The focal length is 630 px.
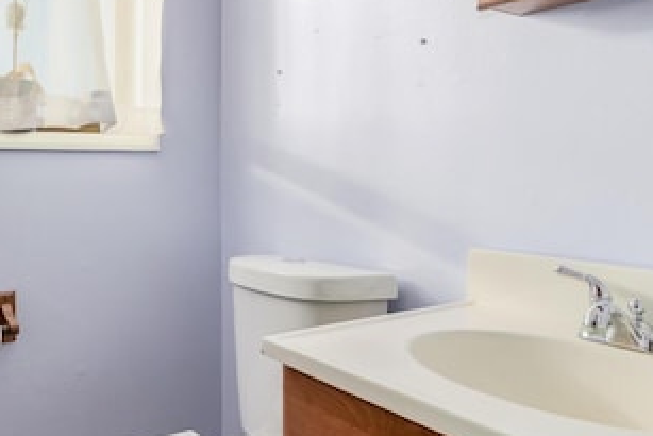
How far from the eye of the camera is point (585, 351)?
3.30ft

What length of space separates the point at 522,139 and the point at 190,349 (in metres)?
1.18

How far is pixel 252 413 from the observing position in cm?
147

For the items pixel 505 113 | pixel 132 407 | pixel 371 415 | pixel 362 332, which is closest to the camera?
pixel 371 415

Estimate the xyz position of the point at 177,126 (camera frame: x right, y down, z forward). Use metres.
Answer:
(-0.45, -0.28, 1.83)

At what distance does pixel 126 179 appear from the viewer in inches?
68.0

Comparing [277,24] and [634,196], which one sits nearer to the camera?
[634,196]

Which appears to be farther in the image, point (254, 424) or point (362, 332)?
point (254, 424)

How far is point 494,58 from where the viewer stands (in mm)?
1211

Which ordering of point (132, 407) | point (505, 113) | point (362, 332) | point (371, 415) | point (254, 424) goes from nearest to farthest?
point (371, 415)
point (362, 332)
point (505, 113)
point (254, 424)
point (132, 407)

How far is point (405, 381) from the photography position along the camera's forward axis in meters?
0.81

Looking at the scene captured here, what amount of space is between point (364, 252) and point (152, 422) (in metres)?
0.87

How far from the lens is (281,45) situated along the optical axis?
5.47 feet

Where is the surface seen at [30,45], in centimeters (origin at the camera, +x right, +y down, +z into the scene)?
(-75, -43, 145)

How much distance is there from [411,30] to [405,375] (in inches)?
31.0

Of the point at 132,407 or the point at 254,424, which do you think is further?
the point at 132,407

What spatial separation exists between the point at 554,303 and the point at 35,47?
128cm

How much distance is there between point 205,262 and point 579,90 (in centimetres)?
119

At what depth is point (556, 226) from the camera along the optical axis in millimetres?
1153

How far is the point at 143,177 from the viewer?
1.76m

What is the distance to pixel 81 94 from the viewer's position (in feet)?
5.05

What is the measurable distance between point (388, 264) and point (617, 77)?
598 millimetres

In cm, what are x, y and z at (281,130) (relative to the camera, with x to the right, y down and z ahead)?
(-13, -24, 169)
